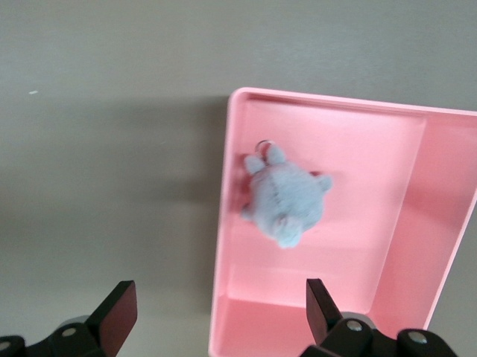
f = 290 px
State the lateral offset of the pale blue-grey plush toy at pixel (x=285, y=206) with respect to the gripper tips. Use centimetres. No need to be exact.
6 centimetres to the right
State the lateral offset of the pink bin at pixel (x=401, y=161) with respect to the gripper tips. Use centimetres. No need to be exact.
21 centimetres to the right
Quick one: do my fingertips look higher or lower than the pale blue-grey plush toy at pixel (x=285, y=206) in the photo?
lower
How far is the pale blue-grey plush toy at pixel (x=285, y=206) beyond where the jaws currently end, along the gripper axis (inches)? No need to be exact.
6 inches
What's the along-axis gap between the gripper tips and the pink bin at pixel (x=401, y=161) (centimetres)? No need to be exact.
20 centimetres
